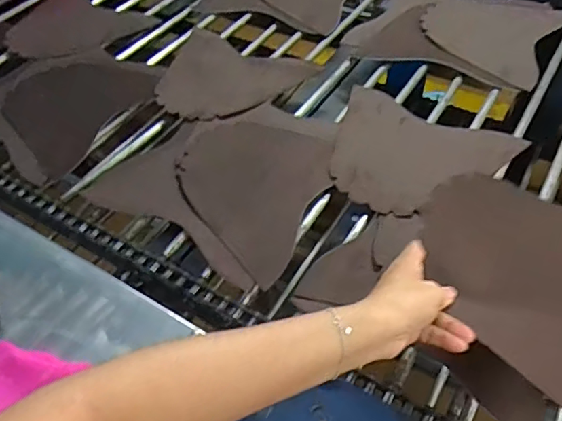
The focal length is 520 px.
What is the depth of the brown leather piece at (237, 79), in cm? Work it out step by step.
Edge pixels: (191, 34), (318, 72)
Real span ≈ 20.8 cm
Span in the image = √((318 − 191)² + (72 − 34)²) = 133 px
Depth = focal length × real span ÷ span in the image = 520 × 20.8 ÷ 133 = 81.3 cm
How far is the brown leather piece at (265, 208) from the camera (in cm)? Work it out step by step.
Edge pixels: (336, 124), (251, 278)
Real span ≈ 22.4 cm
Span in the image = √((336 − 251)² + (278 − 124)²) = 176 px
Depth = focal length × real span ÷ span in the image = 520 × 22.4 ÷ 176 = 66.2 cm
